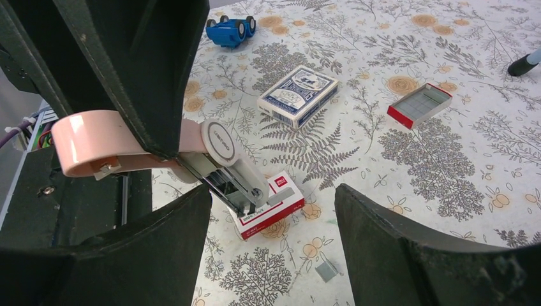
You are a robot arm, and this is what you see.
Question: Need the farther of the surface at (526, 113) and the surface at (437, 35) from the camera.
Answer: the surface at (437, 35)

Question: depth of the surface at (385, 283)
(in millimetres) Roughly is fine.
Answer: roughly 82 millimeters

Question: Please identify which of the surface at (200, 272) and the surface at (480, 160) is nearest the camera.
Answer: the surface at (200, 272)

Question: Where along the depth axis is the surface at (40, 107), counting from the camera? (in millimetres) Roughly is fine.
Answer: roughly 422 millimeters

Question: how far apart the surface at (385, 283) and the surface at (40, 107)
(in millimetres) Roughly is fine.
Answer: roughly 533 millimeters

